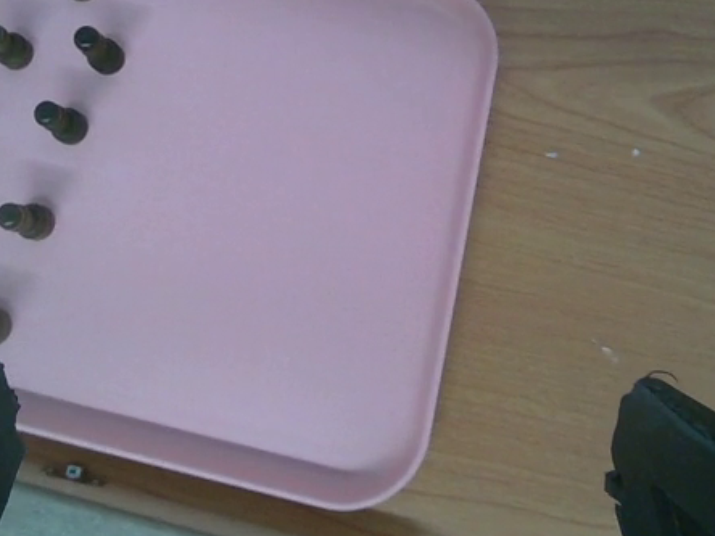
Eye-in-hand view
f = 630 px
my fingertips and the pink tray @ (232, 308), less than 22 cm apart? Reply YES or NO. YES
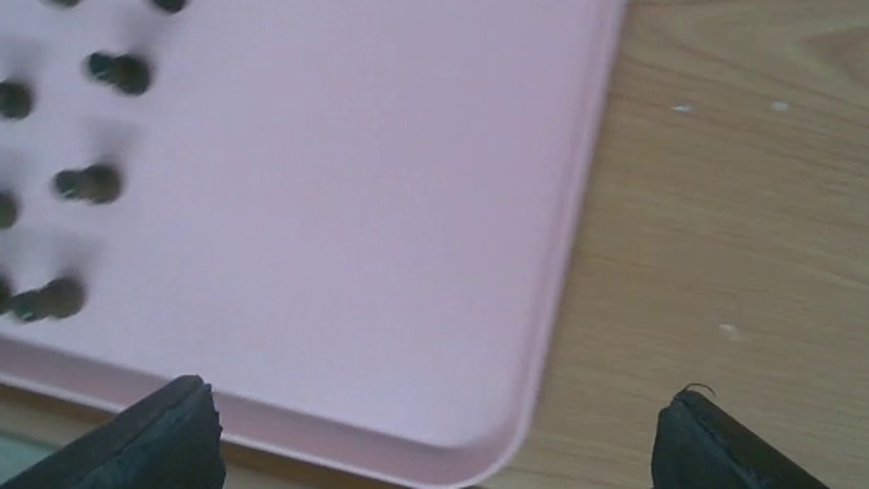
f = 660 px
my fingertips and the pink tray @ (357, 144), less than 30 cm apart? Reply YES or NO. YES
